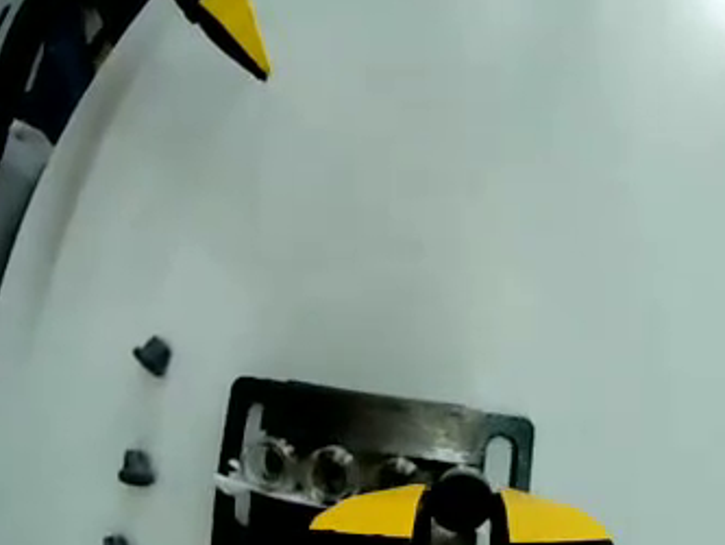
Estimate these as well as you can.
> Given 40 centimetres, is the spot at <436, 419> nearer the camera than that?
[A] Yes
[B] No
[A] Yes
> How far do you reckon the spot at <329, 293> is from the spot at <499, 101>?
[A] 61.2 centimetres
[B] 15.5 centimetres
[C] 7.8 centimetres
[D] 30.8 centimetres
[B] 15.5 centimetres
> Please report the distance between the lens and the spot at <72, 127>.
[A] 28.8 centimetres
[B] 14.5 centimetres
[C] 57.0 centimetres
[A] 28.8 centimetres
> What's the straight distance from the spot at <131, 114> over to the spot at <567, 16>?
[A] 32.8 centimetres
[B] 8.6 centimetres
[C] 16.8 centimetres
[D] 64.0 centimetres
[A] 32.8 centimetres
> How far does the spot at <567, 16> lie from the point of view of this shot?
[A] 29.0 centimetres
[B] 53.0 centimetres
[A] 29.0 centimetres
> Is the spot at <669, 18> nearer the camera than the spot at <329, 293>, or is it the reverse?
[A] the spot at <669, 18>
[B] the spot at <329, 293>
[B] the spot at <329, 293>
